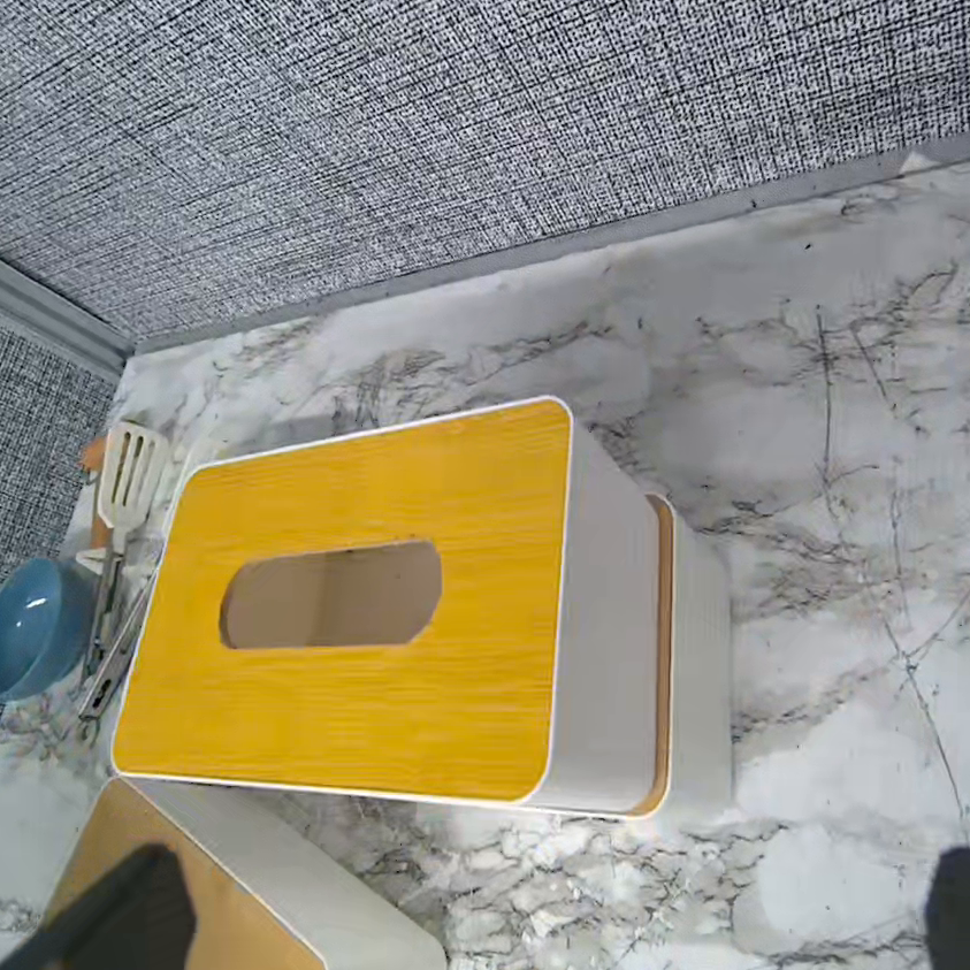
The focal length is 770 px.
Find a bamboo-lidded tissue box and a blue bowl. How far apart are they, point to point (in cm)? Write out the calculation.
Bamboo-lidded tissue box: pixel (401, 628), depth ≈ 28.6 cm
Blue bowl: pixel (32, 638), depth ≈ 68.9 cm
Gap across the image ≈ 42.1 cm
Depth gap = 68.9 − 28.6 = 40.3 cm
Total distance = √(gap across the image² + depth gap²) = √(42.1² + 40.3²) = 58.3 cm
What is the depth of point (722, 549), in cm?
43.1
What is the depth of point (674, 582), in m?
0.333
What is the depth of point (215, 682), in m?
0.306
